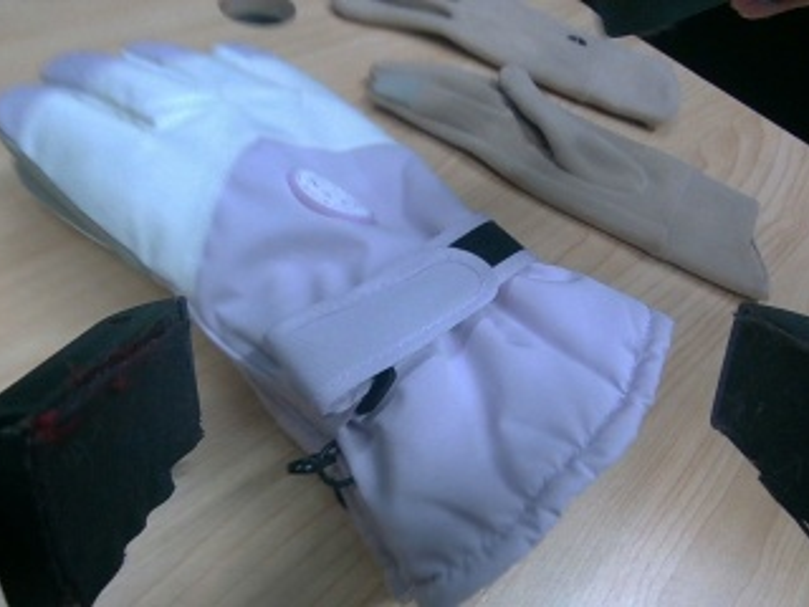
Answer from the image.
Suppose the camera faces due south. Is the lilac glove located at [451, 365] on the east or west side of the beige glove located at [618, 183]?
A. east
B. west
A
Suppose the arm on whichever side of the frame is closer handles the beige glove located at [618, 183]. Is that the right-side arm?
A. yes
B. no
A
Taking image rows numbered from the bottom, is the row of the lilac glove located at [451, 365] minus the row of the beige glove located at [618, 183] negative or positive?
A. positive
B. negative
B
